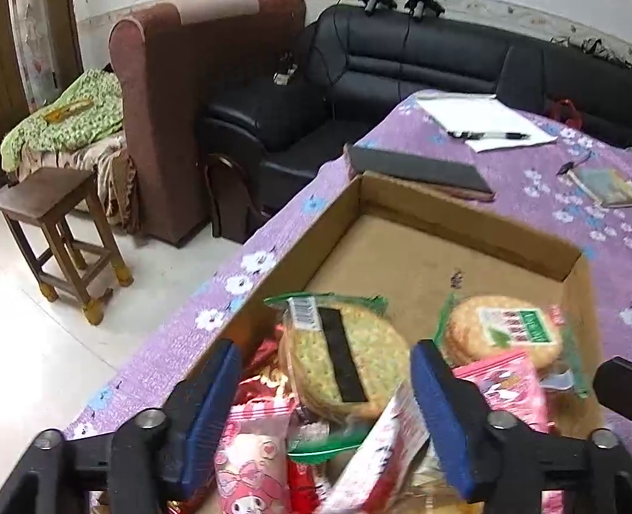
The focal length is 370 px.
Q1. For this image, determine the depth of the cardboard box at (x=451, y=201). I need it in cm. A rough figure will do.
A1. approximately 28cm

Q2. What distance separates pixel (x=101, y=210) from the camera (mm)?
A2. approximately 1084mm

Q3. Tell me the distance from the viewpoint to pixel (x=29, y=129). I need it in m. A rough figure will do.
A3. approximately 1.46m

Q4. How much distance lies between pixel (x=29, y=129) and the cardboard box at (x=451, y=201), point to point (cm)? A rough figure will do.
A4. approximately 214cm

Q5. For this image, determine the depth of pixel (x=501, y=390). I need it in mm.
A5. approximately 154mm

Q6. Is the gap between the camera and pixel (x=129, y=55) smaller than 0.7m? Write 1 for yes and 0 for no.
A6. 0

